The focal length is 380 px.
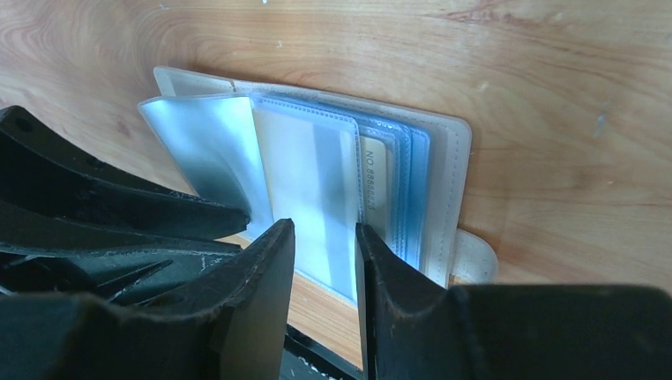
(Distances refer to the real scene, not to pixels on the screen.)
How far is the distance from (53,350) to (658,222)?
125mm

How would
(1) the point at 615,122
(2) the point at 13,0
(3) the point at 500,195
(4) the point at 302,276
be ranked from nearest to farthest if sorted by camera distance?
(1) the point at 615,122 < (3) the point at 500,195 < (4) the point at 302,276 < (2) the point at 13,0

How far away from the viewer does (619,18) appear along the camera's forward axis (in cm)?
8.2

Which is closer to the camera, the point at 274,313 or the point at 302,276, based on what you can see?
the point at 274,313

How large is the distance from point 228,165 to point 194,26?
0.216 feet

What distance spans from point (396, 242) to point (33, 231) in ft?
0.467

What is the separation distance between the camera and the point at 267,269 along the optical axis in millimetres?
99

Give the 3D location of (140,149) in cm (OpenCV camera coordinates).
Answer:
(-14.0, -2.9, 27.1)

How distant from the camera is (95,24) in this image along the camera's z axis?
0.223 metres

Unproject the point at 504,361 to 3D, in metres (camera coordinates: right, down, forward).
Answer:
(0.013, 0.014, 0.030)

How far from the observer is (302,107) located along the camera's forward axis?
0.476 feet

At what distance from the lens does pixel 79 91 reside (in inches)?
11.25

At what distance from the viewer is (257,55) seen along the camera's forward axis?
6.08 inches

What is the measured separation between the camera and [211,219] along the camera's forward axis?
0.205 m

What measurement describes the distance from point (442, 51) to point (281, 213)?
112mm

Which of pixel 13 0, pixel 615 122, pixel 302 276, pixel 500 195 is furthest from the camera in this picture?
pixel 13 0

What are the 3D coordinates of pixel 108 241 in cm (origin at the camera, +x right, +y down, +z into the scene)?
(-9.8, 2.2, 16.2)

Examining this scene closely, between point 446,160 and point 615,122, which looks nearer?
point 615,122

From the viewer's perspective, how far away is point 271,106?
0.154 metres

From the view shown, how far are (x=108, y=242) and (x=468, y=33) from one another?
0.160 meters

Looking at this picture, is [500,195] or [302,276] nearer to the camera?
[500,195]

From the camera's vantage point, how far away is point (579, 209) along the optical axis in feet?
0.351

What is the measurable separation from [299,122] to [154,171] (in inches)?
6.73
